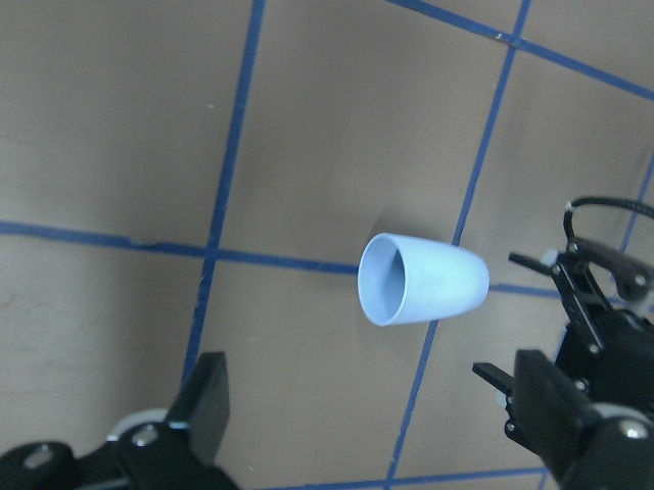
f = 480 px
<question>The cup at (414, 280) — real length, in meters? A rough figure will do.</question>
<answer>0.12 meters.</answer>
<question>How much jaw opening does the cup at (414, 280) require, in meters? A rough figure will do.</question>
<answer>0.07 meters.</answer>
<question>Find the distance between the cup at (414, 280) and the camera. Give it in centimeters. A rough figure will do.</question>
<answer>39 centimeters.</answer>
